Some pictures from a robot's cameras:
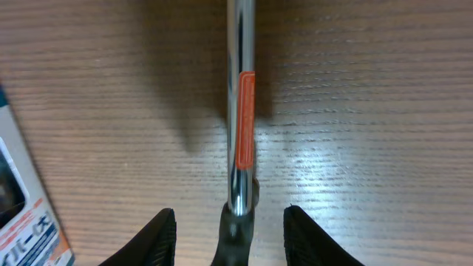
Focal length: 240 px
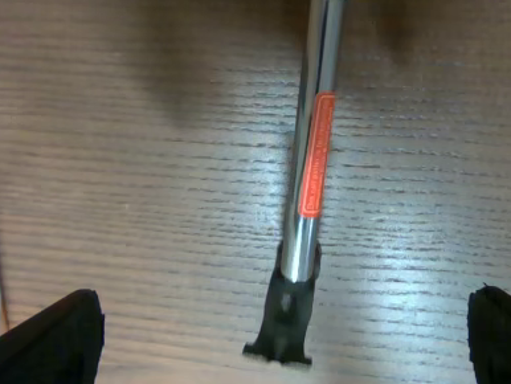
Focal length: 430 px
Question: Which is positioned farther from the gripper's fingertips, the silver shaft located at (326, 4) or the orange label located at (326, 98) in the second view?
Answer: the silver shaft

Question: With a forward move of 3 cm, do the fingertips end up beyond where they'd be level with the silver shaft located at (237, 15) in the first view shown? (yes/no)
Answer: yes

